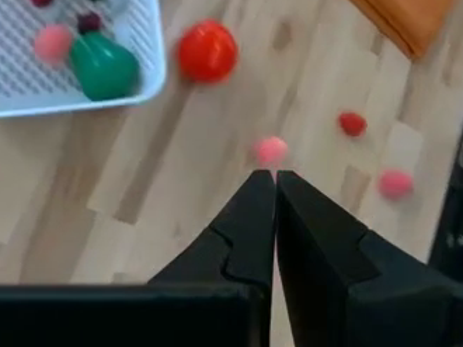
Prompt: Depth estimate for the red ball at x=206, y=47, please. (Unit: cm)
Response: ~39.3 cm

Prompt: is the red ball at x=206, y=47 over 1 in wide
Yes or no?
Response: yes

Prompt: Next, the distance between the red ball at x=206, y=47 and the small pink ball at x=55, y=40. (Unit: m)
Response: ~0.122 m

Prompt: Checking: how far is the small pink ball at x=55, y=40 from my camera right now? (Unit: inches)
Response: ~14.0 in

